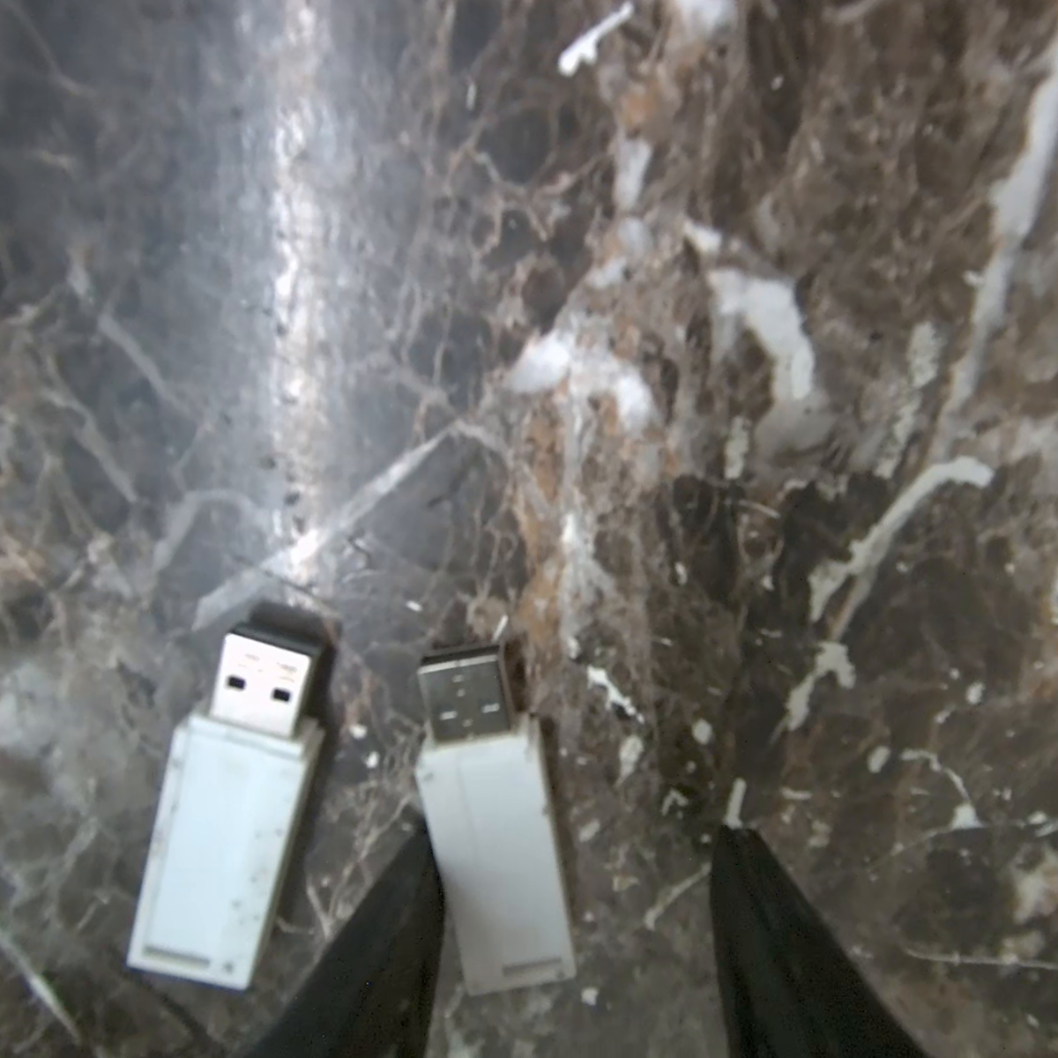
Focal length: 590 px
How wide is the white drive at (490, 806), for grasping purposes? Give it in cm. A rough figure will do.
2 centimeters
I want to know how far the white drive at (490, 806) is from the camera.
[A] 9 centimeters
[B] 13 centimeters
A
